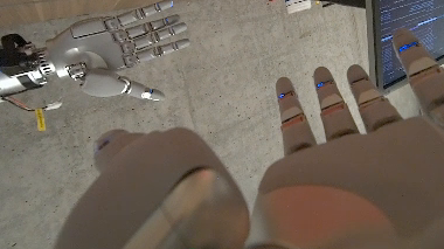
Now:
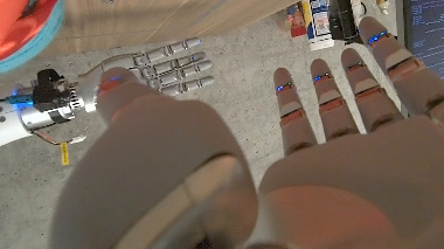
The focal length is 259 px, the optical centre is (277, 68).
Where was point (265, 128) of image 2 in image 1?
[246, 92]
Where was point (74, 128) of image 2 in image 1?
[47, 98]
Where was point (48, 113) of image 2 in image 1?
[17, 78]
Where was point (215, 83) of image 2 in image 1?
[192, 49]
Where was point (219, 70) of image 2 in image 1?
[195, 36]
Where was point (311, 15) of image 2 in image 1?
out of view
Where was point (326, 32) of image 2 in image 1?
out of view
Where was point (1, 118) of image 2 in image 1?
out of view
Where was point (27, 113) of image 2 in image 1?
out of view
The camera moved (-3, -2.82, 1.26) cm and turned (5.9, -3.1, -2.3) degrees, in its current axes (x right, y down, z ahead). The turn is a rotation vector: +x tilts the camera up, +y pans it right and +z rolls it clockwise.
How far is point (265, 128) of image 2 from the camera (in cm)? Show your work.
Match in image 1: (246, 92)
Lens distortion: small, but non-square pixels can throw off triangulation
Estimated depth ≈ 113.8 cm
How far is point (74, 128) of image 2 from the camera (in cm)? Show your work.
Match in image 1: (47, 98)
Lens distortion: small, but non-square pixels can throw off triangulation
Estimated depth ≈ 74.4 cm
